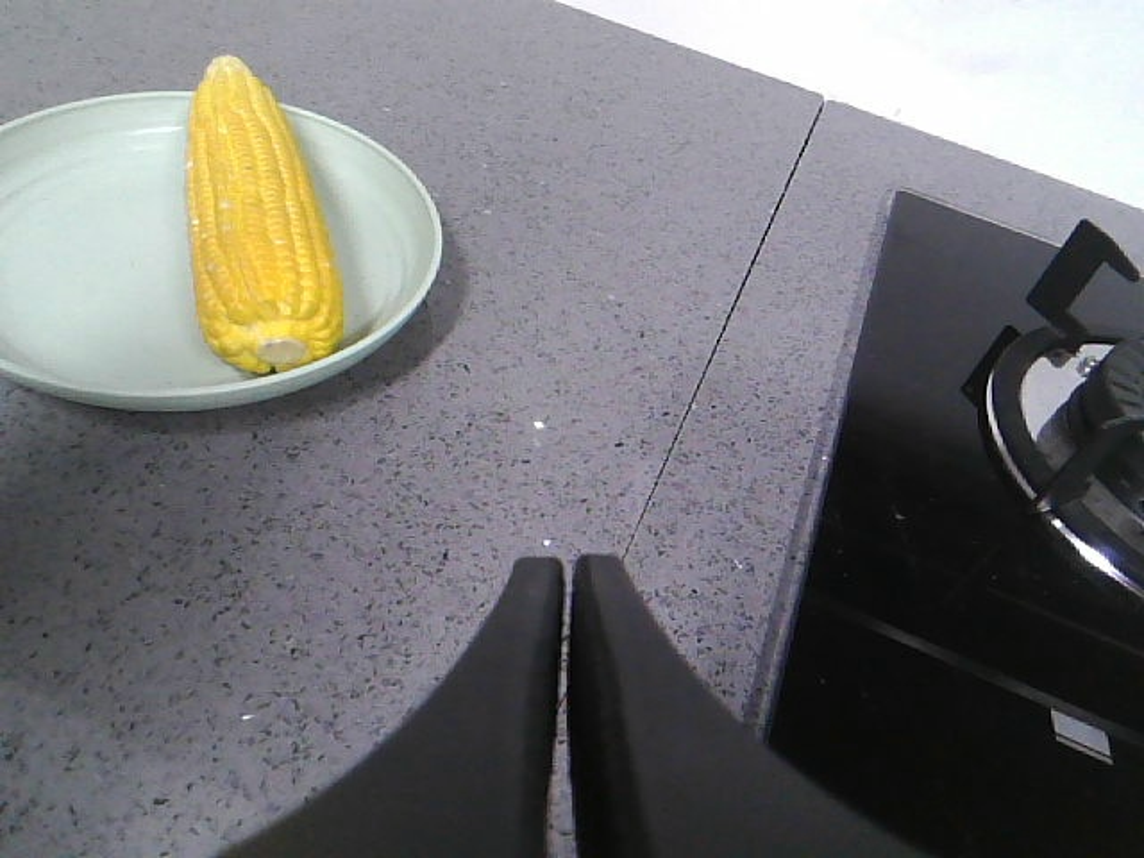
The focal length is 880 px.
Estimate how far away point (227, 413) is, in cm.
32.8
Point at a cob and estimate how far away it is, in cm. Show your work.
Pixel: (269, 281)
Endpoints: (190, 220), (318, 206)
Apparent size = √((318 - 190)² + (220 - 206)²) = 129 px
Actual size ≈ 4.7 cm
Distance from the camera = focal length · actual size / apparent size = 880 · 4.7 / 129 = 32.1 cm
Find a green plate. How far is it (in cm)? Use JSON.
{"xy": [97, 290], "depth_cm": 34.9}
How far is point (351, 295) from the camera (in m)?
0.37
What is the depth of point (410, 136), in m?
0.48
